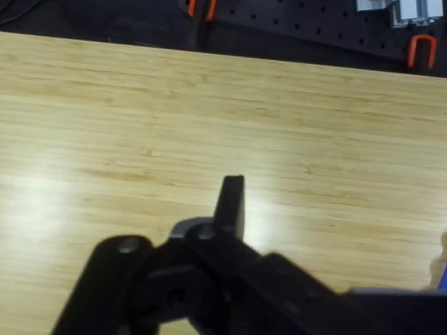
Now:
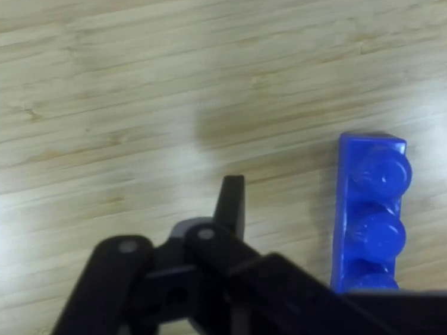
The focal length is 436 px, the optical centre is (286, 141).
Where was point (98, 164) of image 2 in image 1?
[335, 202]
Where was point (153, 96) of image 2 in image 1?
[374, 177]
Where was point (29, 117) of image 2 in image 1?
[312, 168]
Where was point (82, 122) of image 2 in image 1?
[335, 178]
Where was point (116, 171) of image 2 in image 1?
[342, 208]
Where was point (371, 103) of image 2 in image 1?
out of view
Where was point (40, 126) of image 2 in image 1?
[315, 174]
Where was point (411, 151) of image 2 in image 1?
out of view
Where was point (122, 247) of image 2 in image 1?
on the gripper
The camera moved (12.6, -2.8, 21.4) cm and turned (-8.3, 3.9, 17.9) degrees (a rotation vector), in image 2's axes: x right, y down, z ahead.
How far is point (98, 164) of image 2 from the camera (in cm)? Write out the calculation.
Match in image 1: (335, 202)
Lens distortion: small
Corrected for the turn = (335, 202) rotated by (8.3, -3.9, -17.9) degrees = (312, 126)
Shift in x = 312 - 98 = 214 px
Pixels from centre = 312 - 286 = 26 px
Depth = (focal length · move right - pixels from centre · move ahead) / shift = (436 · 12.6 - 26 · 21.4) / 214 = (5493.6 - 556.4) / 214 = 4937.2 / 214 = 23.1 cm
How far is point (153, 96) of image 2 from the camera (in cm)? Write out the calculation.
Match in image 1: (374, 177)
Lens distortion: small
Corrected for the turn = (374, 177) rotated by (8.3, -3.9, -17.9) degrees = (341, 91)
Shift in x = 341 - 153 = 188 px
Pixels from centre = 341 - 286 = 55 px
Depth = (focal length · move right - pixels from centre · move ahead) / shift = (436 · 12.6 - 55 · 21.4) / 188 = (5493.6 - 1177) / 188 = 4316.6 / 188 = 23.0 cm
